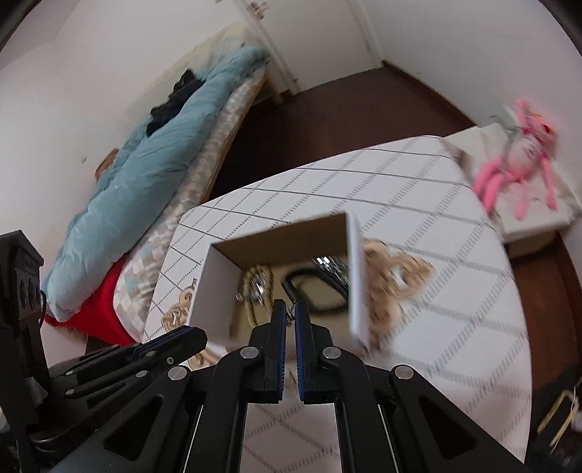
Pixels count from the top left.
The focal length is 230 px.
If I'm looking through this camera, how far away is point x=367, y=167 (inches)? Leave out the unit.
13.3
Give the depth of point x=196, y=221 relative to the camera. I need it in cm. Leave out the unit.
47.2
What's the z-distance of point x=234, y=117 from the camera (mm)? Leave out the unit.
956
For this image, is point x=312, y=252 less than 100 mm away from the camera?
No
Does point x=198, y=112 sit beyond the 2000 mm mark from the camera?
No
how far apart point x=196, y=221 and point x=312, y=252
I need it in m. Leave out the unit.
0.307
